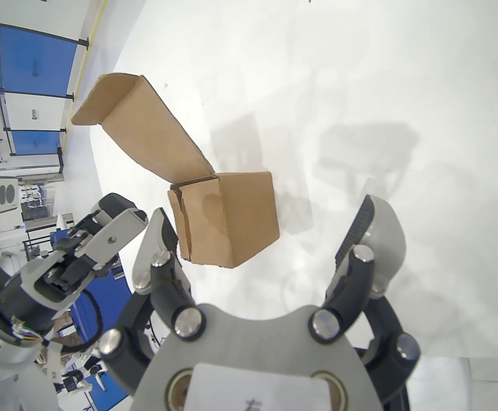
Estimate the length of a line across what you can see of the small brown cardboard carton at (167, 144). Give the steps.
Real size ≈ 17.0 cm
Edge pixels: (110, 74), (257, 253)
Size in pixels = √((257 - 110)² + (253 - 74)²) = 232 px
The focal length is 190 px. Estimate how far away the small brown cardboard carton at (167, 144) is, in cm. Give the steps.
Depth = focal length × real size / size in pixels = 190 × 17.0 / 232 = 13.9 cm
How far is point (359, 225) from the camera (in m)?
0.088
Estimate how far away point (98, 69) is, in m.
2.504
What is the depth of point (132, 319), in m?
0.070
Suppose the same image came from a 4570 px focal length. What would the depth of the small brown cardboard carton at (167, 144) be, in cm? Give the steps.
Depth = focal length × real size / size in pixels = 4570 × 17.0 / 232 = 334.9 cm
